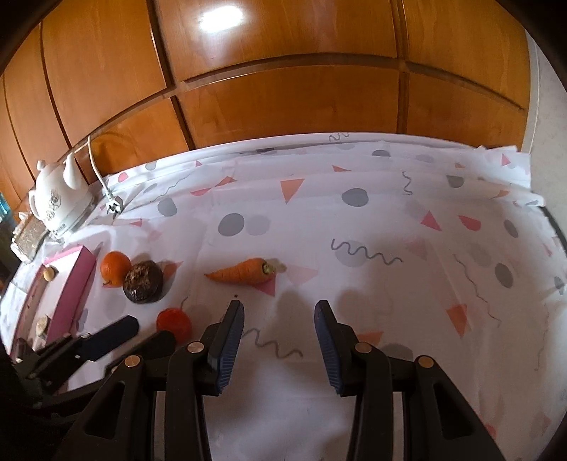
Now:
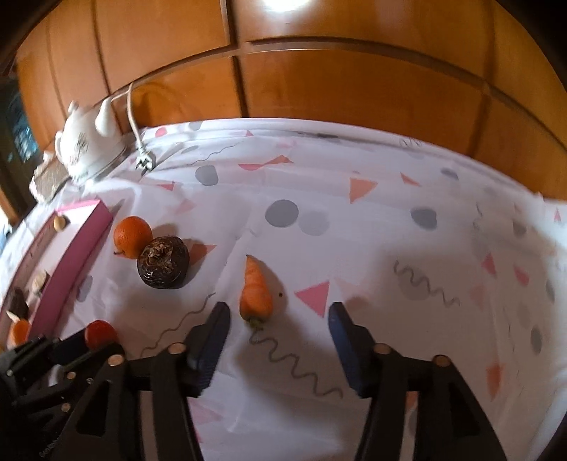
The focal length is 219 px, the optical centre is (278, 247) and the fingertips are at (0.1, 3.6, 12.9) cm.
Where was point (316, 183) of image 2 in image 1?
[255, 193]
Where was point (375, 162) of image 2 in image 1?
[308, 162]
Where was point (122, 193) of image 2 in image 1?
[100, 237]
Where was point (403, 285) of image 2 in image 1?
[341, 257]
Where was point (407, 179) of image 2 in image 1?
[339, 169]
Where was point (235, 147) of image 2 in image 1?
[188, 178]
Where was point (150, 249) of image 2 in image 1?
[131, 273]
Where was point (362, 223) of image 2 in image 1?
[299, 215]
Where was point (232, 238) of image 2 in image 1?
[195, 252]
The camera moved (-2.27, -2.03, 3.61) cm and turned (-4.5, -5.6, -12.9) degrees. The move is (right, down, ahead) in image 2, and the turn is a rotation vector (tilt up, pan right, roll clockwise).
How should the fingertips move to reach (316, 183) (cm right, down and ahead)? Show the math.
Same point in image 1: (255, 193)
Lens distortion: too large to triangulate
Estimated depth ≈ 19.7 cm
Right of the camera ≈ 3.6 cm
Down from the camera ≈ -6.0 cm
Offset = (right, down, depth) − fingertips = (3.6, -6.0, 19.7) − (0.1, 3.6, 12.9) = (3.5, -9.6, 6.8) cm
Between the fingers? no
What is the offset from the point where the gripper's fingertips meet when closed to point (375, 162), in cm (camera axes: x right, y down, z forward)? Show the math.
Same point in image 1: (308, 162)
Lens distortion: too large to triangulate
Estimated depth ≈ 23.4 cm
Right of the camera ≈ 11.8 cm
Down from the camera ≈ -10.4 cm
Offset = (right, down, depth) − fingertips = (11.8, -10.4, 23.4) − (0.1, 3.6, 12.9) = (11.7, -14.0, 10.5) cm
Between the fingers? no
